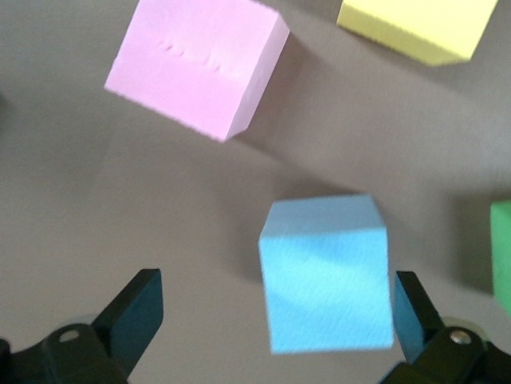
In the end effector's frame, what displacement reaches the pink block located at (199, 48)? Roughly is fine. Answer in a sentence.

Head 36 millimetres to the left, 103 millimetres up and 20 millimetres forward.

fingertips to the light blue block located at (327, 273) under 16 millimetres? Answer yes or no.

no

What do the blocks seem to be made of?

Foam

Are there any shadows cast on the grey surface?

Yes, several shadows

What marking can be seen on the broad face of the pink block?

Small curved dents

